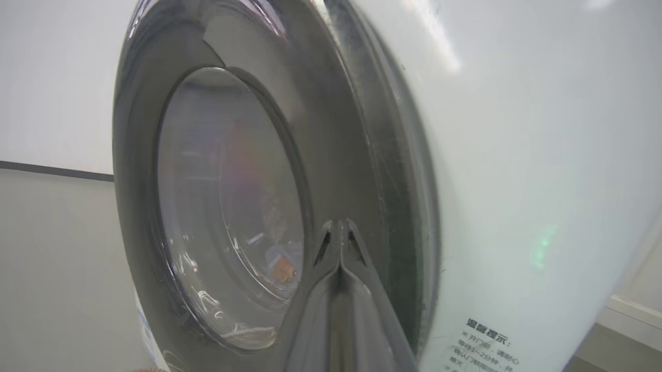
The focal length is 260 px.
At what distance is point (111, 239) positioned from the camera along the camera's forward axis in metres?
0.836

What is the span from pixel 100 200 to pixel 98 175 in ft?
0.886

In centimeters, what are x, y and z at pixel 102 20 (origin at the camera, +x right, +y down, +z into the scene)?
(-104.4, -75.7, 110.1)

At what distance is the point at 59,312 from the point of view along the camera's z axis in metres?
0.557

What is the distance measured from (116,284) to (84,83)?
1.026m

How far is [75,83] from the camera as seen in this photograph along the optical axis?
111.4 cm

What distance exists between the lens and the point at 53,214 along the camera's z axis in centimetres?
89.5

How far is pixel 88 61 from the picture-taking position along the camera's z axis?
1126 millimetres

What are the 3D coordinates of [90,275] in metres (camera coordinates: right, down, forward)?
(-0.668, 0.252, 0.680)

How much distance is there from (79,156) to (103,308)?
99.8cm

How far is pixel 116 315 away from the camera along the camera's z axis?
589 millimetres

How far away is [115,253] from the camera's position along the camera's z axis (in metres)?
0.781

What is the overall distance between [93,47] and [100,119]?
12.98 inches

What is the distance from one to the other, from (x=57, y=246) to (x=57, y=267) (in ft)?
0.399

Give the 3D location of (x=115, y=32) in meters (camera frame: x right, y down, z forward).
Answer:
(-1.002, -0.712, 1.127)

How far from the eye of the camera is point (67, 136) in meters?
1.149

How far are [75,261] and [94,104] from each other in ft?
2.740

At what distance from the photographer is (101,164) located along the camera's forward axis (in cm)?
122.3
